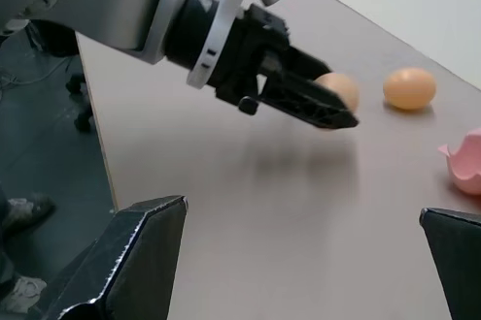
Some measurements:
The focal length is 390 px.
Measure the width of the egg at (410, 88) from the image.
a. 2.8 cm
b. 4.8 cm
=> b. 4.8 cm
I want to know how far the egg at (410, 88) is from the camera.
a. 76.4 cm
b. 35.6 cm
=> b. 35.6 cm
